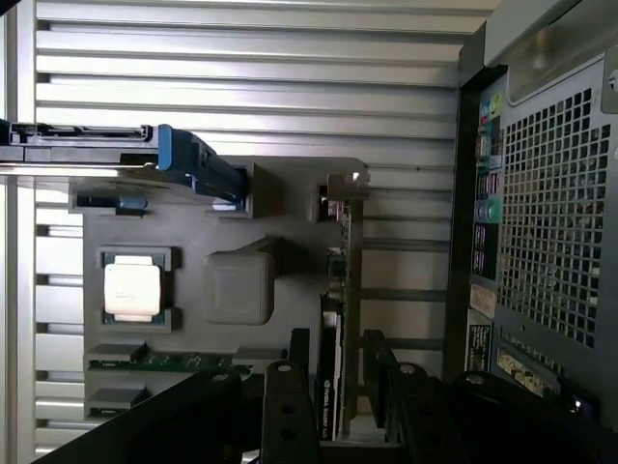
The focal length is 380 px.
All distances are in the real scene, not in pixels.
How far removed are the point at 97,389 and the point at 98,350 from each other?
0.040 meters

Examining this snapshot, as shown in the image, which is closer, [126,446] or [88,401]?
[126,446]

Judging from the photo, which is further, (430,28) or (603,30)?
(430,28)

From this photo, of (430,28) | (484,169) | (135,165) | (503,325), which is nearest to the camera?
(135,165)

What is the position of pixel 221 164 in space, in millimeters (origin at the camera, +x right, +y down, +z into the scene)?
(-45, -37, 198)

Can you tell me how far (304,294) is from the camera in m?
0.294

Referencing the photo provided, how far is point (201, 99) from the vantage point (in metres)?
0.298

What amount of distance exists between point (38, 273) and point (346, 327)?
0.258m

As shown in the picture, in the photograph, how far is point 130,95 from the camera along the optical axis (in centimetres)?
29.9

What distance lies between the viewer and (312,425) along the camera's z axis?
0.262 ft

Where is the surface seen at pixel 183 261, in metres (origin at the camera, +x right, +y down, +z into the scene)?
(-0.097, 0.020, 0.296)

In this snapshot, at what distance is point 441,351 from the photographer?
0.988 feet

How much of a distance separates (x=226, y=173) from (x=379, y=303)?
0.163 meters

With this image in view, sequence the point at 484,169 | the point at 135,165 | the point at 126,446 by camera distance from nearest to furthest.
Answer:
1. the point at 126,446
2. the point at 135,165
3. the point at 484,169

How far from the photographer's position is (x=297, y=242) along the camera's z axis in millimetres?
293

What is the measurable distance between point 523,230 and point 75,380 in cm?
35.2

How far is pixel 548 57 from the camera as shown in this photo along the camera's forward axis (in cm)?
21.9

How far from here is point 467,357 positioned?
284mm

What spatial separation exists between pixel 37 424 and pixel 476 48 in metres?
0.446

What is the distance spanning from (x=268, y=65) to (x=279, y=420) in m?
0.276

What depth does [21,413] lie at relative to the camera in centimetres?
31.3

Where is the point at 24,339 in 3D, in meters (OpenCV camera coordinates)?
(-0.233, 0.085, 0.309)
